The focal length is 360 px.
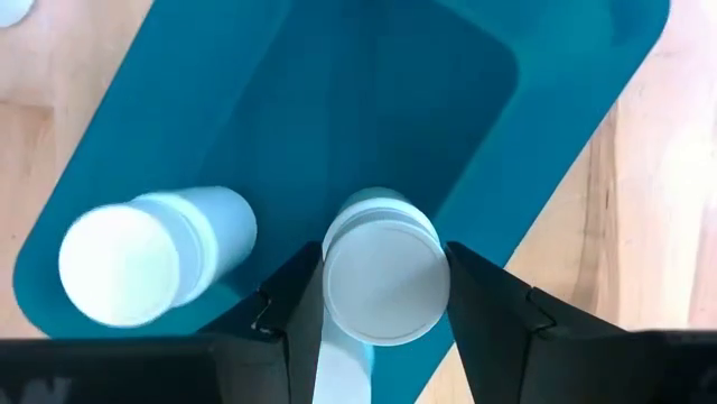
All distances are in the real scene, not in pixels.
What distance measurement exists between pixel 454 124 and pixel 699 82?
0.112 m

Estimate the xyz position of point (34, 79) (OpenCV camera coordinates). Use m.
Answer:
(-0.151, -0.057, 0.169)

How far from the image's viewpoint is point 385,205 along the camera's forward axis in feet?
0.343

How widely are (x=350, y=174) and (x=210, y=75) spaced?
0.248ft

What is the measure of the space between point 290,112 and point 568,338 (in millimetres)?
142

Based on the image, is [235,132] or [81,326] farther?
[235,132]

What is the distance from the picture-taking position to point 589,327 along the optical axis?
0.062 m

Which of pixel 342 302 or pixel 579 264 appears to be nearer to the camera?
pixel 342 302

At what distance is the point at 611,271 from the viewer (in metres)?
0.172

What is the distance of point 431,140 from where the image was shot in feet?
0.550

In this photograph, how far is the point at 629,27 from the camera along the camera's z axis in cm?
10.5

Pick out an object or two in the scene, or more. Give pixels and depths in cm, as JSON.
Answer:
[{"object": "pill bottle", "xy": [387, 282], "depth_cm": 9.2}]

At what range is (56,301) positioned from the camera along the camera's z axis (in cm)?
11.5

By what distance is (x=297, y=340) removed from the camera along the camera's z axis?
69 millimetres

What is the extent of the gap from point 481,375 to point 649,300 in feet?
0.472

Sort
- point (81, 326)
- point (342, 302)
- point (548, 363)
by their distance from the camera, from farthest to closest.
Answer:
1. point (81, 326)
2. point (342, 302)
3. point (548, 363)

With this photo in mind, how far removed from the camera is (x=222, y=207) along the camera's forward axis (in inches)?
5.58

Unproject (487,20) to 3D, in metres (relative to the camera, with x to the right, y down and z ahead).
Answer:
(0.058, -0.080, 0.160)
